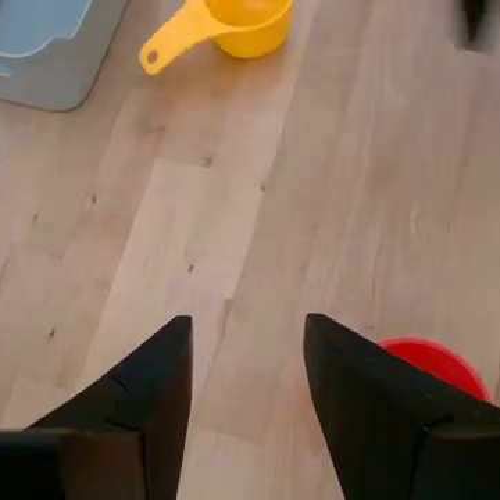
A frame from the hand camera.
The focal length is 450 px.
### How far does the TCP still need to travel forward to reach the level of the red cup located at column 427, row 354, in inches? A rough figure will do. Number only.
6

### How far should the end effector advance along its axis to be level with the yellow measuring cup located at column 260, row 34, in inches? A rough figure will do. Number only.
12

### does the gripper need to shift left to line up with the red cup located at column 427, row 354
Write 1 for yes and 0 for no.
0

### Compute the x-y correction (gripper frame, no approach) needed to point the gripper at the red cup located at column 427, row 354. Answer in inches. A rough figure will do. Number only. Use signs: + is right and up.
(+5, -4)

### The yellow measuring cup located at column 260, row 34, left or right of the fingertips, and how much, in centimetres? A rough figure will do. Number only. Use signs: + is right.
+3

